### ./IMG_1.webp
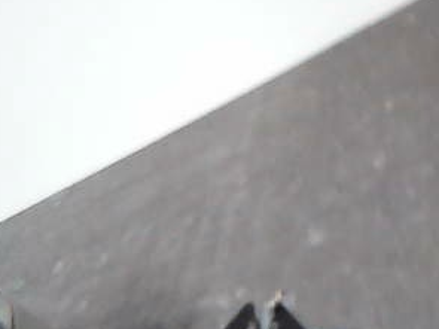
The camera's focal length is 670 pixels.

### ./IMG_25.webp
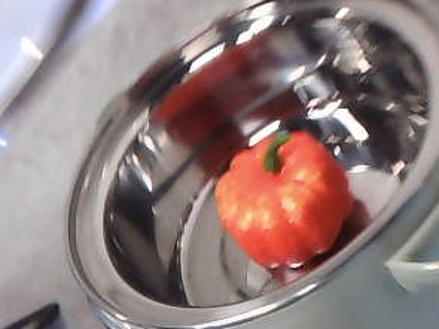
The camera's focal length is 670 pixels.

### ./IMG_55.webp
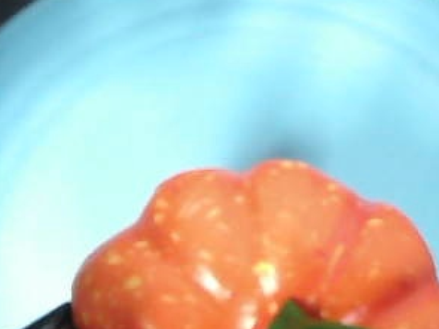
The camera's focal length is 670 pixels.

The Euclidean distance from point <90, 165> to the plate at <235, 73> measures 5.3 cm.
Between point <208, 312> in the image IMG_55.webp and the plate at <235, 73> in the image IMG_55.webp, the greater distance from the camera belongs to the plate at <235, 73> in the image IMG_55.webp.
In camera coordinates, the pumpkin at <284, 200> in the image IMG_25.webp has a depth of 36.2 cm.
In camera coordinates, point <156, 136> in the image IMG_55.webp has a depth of 21.1 cm.
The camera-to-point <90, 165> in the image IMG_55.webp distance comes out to 20.9 cm.
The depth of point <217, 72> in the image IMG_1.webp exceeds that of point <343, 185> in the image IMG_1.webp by 27.3 cm.
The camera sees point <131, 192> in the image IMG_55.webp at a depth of 20.9 cm.
